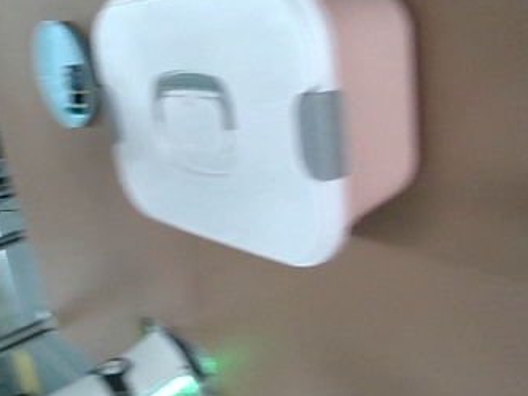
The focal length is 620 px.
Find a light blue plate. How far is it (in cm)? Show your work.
Pixel: (62, 69)
Edges: (53, 21), (74, 125)
Span in the image = √((74 − 53)² + (125 − 21)²) = 106 px
Real span ≈ 18.0 cm
Depth = focal length × real span ÷ span in the image = 620 × 18.0 ÷ 106 = 105.3 cm
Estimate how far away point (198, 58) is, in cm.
53.4
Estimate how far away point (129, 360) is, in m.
1.09
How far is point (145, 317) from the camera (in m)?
1.17
